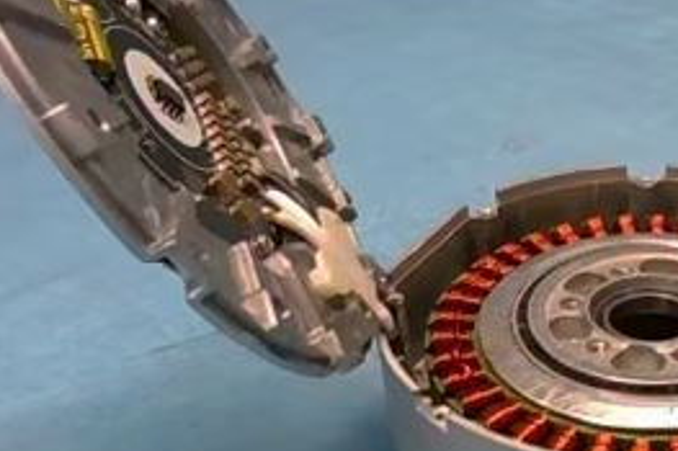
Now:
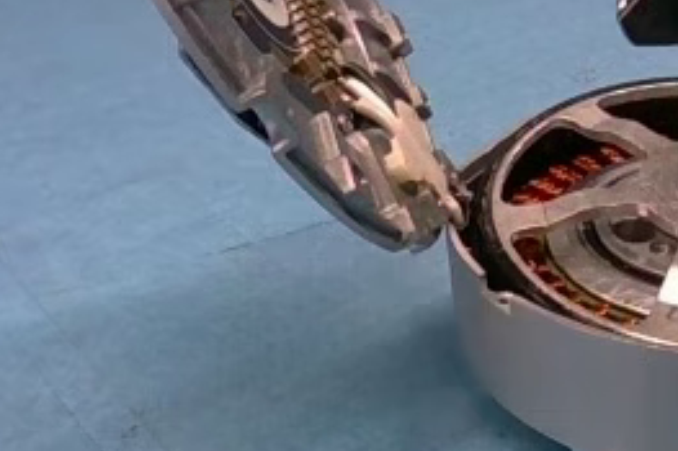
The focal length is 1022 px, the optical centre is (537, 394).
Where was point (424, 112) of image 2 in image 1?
[348, 214]
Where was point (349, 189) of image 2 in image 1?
[270, 325]
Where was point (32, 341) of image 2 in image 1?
out of view
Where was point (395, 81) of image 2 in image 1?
[318, 186]
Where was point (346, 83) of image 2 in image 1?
[266, 195]
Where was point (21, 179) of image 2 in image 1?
out of view
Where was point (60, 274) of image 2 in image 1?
out of view
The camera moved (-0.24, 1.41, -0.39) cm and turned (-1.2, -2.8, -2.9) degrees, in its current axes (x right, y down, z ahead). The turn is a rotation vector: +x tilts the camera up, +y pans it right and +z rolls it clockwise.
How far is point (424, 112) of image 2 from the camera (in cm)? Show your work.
Match in image 1: (348, 214)
Lens distortion: small
Corrected for the turn = (348, 214) rotated by (1.2, 2.8, 2.9) degrees = (408, 185)
Disparity in y = 185 - 112 = 73 px
Pixels from centre = 185 - 394 = -209 px
Depth = (focal length × move down - pixels from centre × move ahead) / disparity = (1022 × 1.41 - (-209) × (-0.39)) / 73 = (1441.02 - 81.51) / 73 = 1359.51 / 73 = 18.6 cm
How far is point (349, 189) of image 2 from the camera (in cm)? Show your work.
Match in image 1: (270, 325)
Lens distortion: small
Corrected for the turn = (270, 325) rotated by (1.2, 2.8, 2.9) degrees = (327, 292)
Disparity in y = 292 - 189 = 103 px
Pixels from centre = 292 - 394 = -102 px
Depth = (focal length × move down - pixels from centre × move ahead) / disparity = (1022 × 1.41 - (-102) × (-0.39)) / 103 = (1441.02 - 39.78) / 103 = 1401.24 / 103 = 13.6 cm
